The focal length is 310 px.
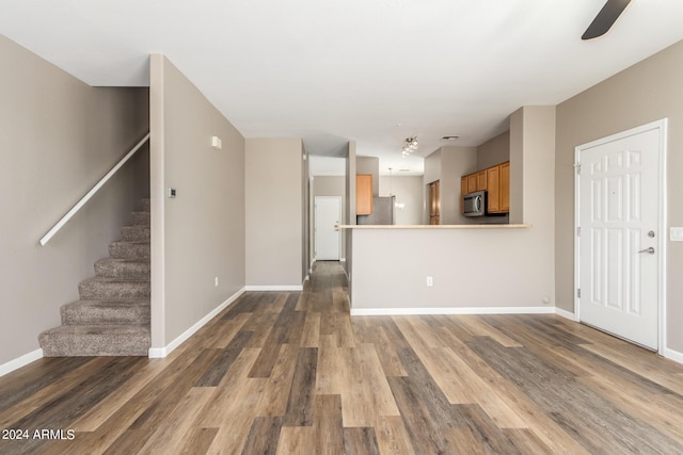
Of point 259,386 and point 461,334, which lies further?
point 461,334

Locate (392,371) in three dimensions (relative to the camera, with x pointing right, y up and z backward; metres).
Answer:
(0.38, -1.09, -2.33)

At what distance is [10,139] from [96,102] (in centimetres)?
111

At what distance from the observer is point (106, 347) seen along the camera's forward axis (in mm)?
2619

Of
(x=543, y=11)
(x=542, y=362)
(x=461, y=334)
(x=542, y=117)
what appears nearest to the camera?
(x=543, y=11)

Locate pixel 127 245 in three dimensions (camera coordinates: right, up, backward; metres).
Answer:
(-2.34, -0.20, -3.37)

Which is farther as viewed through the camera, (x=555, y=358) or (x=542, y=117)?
(x=542, y=117)

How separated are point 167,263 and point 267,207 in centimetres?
262

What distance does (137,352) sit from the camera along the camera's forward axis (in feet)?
8.64

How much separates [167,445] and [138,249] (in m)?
2.46

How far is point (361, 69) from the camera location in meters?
2.84

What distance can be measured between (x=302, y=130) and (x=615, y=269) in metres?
4.17

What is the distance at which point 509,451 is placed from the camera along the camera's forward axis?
4.94ft

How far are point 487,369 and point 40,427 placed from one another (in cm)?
285

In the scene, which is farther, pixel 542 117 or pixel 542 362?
pixel 542 117

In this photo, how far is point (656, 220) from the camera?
268 centimetres

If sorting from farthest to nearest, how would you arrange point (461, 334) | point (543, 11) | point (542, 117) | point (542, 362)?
point (542, 117) → point (461, 334) → point (542, 362) → point (543, 11)

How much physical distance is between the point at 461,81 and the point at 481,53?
1.64 feet

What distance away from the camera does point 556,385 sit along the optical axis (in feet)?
7.00

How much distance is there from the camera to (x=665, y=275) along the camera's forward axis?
2609 millimetres

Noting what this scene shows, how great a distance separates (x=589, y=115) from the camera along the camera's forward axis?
333 centimetres

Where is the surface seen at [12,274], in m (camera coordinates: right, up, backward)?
(-2.49, -0.36, -2.33)

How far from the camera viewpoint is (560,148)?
374cm
